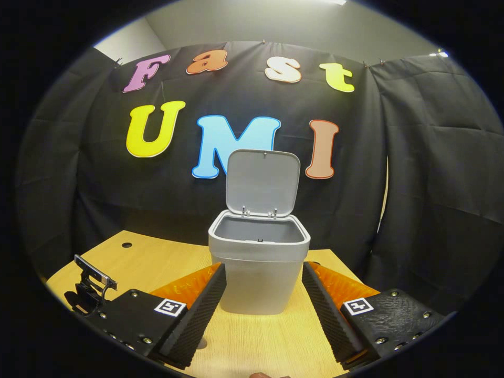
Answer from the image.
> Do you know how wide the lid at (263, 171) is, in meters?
~0.183 meters
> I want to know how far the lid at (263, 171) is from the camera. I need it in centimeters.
~41.4 centimeters
